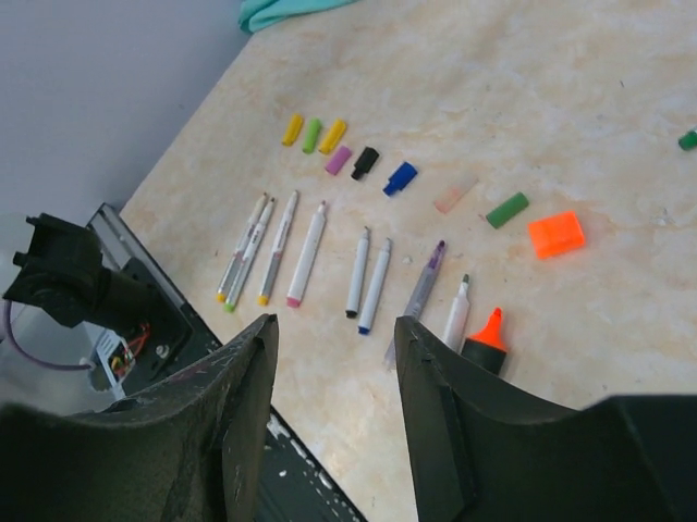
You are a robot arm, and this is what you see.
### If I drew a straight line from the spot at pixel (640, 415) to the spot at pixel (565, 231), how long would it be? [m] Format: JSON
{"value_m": 0.276}

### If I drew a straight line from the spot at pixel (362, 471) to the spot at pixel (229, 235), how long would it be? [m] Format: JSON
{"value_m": 0.306}

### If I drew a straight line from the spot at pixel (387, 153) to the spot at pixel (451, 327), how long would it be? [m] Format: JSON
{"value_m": 0.196}

